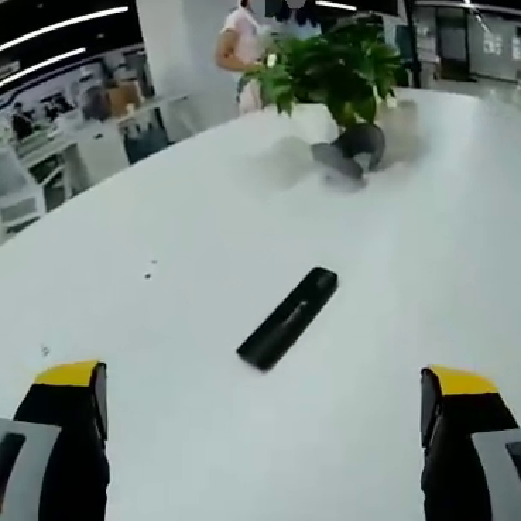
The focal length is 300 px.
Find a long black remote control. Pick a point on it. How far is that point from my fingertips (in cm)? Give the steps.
Where the fingertips would meet: pixel (262, 334), depth ≈ 12.4 cm
Long black remote control: pixel (283, 328), depth ≈ 30.0 cm
Forward = object depth - fingertip depth = 30.0 - 12.4 = 17.6 cm
Right of the fingertips ≈ 1.8 cm
Down from the fingertips ≈ 6.4 cm
Straight-line distance = √(forward² + right² + down²) = √(17.6² + 1.8² + 6.4²) = 18.8 cm
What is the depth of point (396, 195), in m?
0.497
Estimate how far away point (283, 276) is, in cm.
37.9
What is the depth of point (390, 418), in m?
0.200
